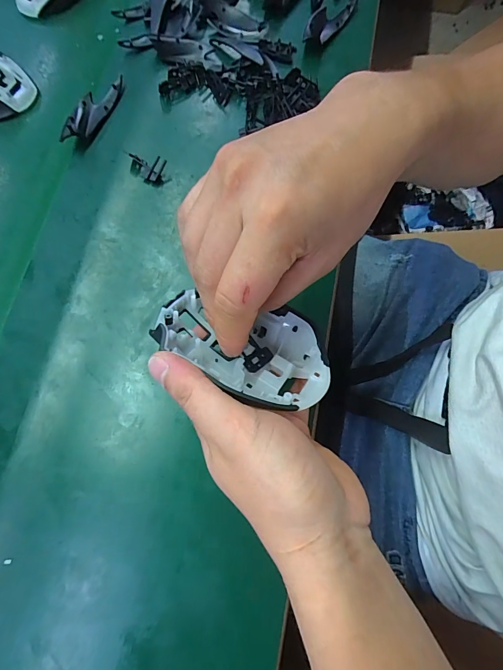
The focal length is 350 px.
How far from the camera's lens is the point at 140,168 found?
1.223 feet

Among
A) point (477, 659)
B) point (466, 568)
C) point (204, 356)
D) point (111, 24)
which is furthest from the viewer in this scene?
point (477, 659)

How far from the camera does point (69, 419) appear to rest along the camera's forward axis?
1.009ft

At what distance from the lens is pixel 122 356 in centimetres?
32.4

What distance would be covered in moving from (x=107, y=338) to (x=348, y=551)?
26.1cm

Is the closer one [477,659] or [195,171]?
[195,171]

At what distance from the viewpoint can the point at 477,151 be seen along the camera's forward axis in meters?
0.264

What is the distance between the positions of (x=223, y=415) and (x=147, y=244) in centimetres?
23.9

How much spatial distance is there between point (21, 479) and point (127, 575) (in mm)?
116

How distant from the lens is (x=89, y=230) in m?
0.352

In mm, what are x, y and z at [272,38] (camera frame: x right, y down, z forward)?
(25, -345, 409)

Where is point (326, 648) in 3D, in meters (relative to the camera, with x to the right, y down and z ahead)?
(0.033, 0.135, 0.152)

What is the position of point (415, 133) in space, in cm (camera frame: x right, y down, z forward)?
(8.6, -10.5, 18.4)

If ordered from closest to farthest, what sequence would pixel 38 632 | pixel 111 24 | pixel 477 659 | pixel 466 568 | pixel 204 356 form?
pixel 204 356 → pixel 38 632 → pixel 466 568 → pixel 111 24 → pixel 477 659

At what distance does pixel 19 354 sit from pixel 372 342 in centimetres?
36.6

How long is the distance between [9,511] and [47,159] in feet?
1.127

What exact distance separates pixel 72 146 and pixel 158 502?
1.196ft

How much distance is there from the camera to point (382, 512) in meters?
0.366

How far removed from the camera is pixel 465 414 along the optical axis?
0.292 metres

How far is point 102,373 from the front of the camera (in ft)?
1.046

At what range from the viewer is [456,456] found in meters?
0.295

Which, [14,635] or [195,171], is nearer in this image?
[14,635]

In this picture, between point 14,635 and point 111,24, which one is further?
point 111,24
